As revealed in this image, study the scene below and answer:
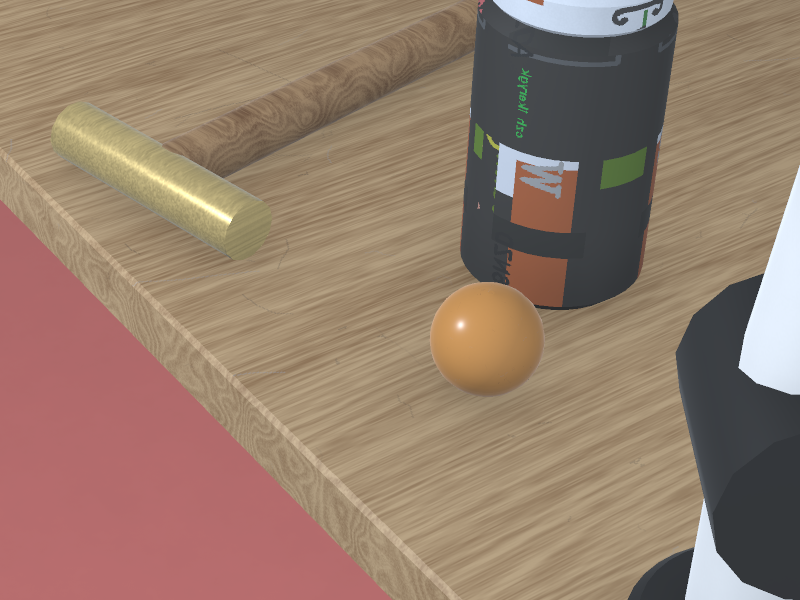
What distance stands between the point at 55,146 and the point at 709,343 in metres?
0.381

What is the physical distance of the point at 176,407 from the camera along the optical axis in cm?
208.5

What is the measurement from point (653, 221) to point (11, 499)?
4.255 ft

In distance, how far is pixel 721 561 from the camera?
0.514m

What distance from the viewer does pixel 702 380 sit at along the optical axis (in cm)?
50.3

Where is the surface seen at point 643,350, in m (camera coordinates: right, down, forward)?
(0.095, 0.020, 0.715)

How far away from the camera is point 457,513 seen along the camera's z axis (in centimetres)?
63.5

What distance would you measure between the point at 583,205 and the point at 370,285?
0.098 metres

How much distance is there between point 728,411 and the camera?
1.584 feet

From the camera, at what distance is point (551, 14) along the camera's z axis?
0.656 meters

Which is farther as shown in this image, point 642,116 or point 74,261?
point 74,261

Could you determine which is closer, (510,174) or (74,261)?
(510,174)

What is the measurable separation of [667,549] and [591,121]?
16.1 centimetres

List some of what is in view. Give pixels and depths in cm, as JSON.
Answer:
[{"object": "ball", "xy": [487, 339], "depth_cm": 66.0}]

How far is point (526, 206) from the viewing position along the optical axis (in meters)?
0.702

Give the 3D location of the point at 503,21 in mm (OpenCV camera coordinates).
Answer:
(38, -102, 672)

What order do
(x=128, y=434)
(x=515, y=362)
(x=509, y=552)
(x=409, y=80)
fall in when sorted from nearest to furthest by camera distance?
(x=509, y=552) → (x=515, y=362) → (x=409, y=80) → (x=128, y=434)

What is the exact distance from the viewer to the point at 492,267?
727 mm
